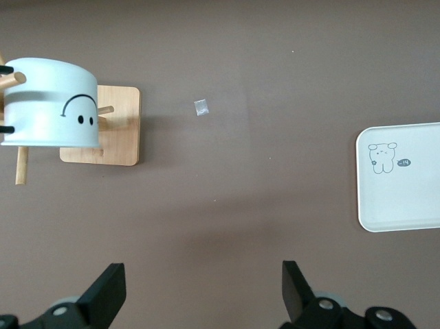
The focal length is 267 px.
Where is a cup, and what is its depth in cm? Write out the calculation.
Location: (51, 103)
Edges: (50, 145), (53, 60)
Size in pixels = √((53 - 50)² + (145 - 60)²) = 85 px
Real size ≈ 8.8 cm
Depth = focal length · real size / size in pixels = 267 · 8.8 / 85 = 27.6 cm
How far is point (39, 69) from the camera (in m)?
0.264
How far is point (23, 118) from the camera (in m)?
0.265
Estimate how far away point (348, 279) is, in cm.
57.0
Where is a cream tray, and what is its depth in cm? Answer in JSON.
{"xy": [405, 198], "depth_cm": 55.5}
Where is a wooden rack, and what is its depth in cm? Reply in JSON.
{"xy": [121, 137], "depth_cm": 54.4}
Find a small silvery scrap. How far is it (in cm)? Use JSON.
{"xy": [201, 108], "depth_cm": 54.5}
